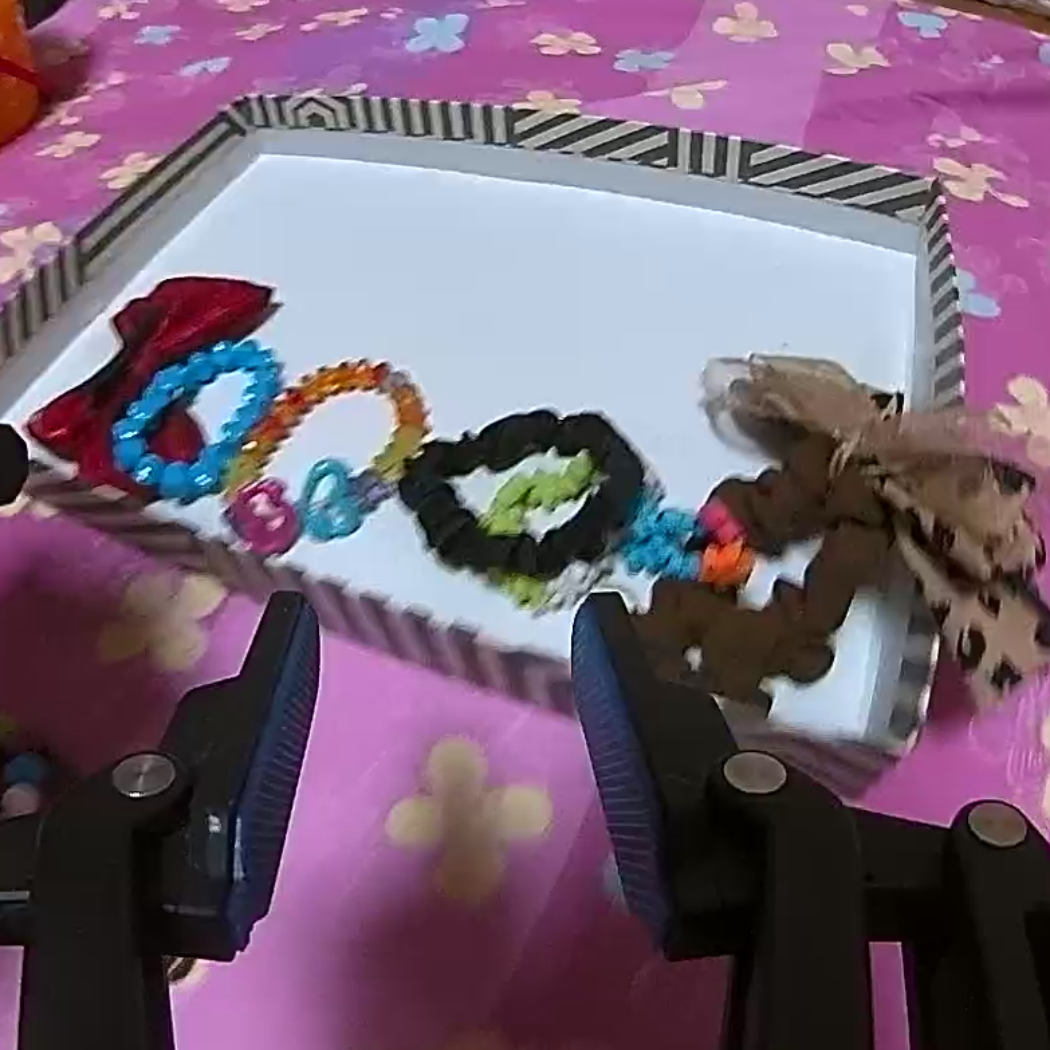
- Let me know the depth of the black scrunchie near [502, 445]. Measure in m.
- 0.245 m.
- Tell me how far it is between the black scrunchie near [502, 445] and the brown gauze bow near [866, 475]. Measure in m.
- 0.107 m.
- To pick up the black scrunchie near [502, 445], how wide is it across (m)?
- 0.063 m.
